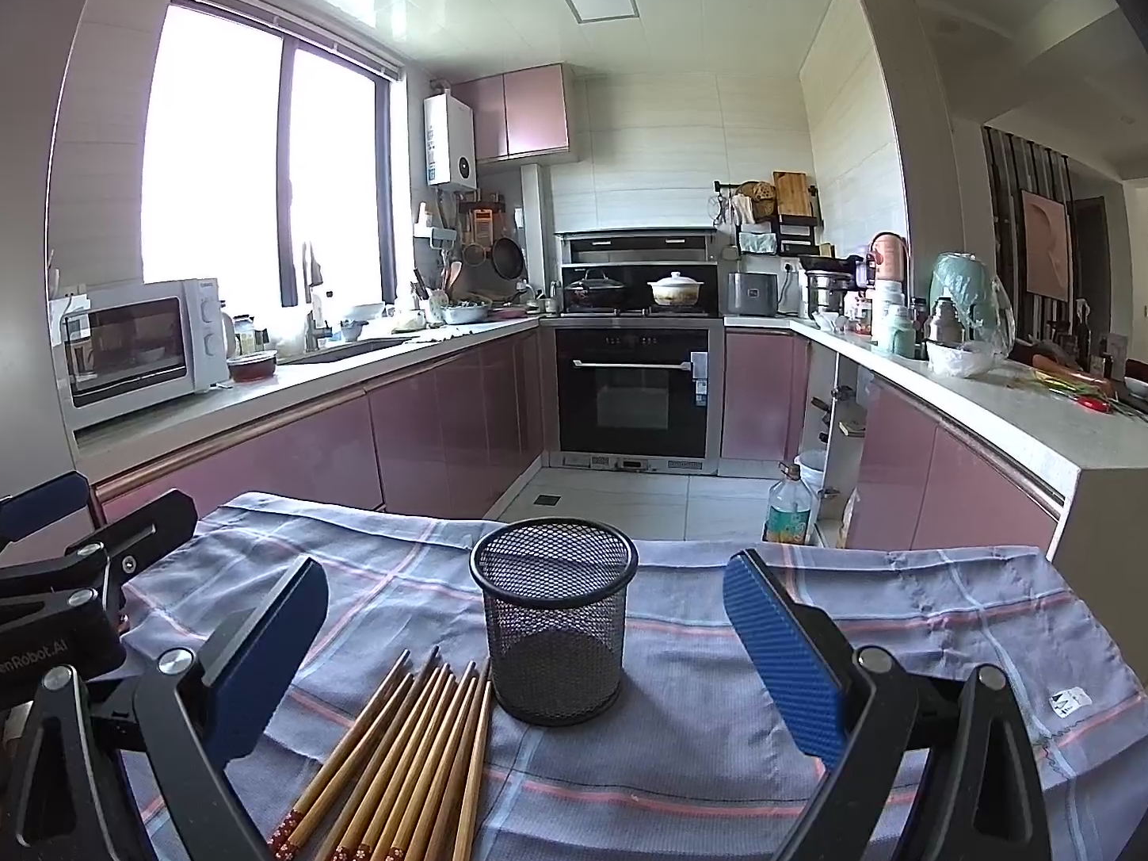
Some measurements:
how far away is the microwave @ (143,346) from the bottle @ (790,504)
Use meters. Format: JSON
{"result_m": 1.93}
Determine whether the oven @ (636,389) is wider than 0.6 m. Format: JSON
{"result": true}
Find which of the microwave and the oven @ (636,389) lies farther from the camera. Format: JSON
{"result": "oven"}
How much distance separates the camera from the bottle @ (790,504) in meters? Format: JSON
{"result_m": 1.53}
